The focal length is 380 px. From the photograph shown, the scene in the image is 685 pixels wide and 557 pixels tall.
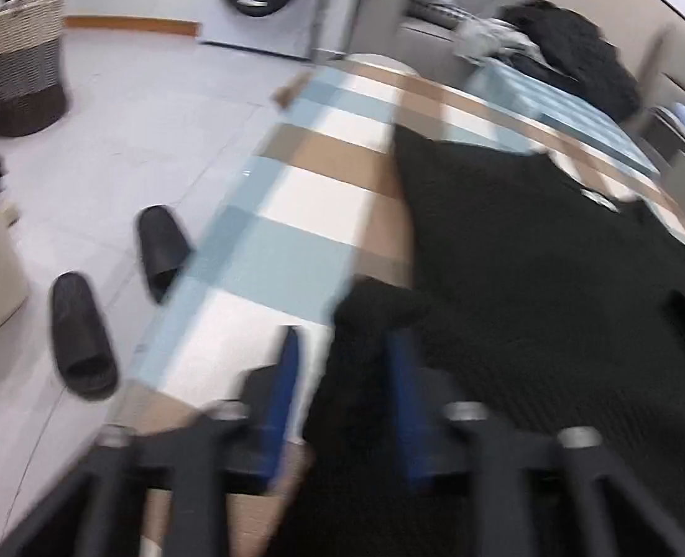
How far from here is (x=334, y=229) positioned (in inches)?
10.63

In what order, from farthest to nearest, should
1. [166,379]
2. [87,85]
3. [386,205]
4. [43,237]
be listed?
1. [87,85]
2. [43,237]
3. [386,205]
4. [166,379]

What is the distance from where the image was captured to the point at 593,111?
4.293 feet

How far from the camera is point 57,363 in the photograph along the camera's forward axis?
1.870ft

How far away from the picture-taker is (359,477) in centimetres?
14.3

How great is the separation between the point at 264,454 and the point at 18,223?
44.63 inches

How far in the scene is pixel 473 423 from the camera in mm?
74

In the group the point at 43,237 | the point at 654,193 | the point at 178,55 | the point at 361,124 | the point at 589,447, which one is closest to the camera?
the point at 589,447

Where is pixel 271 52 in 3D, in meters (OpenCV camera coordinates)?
(-0.402, -1.255, 1.854)

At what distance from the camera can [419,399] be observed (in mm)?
87

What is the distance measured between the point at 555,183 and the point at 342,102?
0.267 metres

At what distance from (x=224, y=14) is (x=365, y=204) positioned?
80.97 inches

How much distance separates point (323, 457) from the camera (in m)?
0.150

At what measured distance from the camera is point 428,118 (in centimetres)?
43.6

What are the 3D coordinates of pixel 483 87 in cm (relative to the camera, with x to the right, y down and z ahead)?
(58.9, -77.8, 136.5)

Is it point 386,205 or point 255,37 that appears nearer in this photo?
point 386,205

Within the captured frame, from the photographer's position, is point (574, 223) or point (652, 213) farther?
point (652, 213)

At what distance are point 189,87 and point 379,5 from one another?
922mm

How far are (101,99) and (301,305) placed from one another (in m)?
1.612

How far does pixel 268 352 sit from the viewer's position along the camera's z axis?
197mm

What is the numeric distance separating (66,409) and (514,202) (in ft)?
2.567

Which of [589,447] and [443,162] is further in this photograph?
[443,162]

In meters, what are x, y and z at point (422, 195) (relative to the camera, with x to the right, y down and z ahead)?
(0.063, -0.064, 0.289)
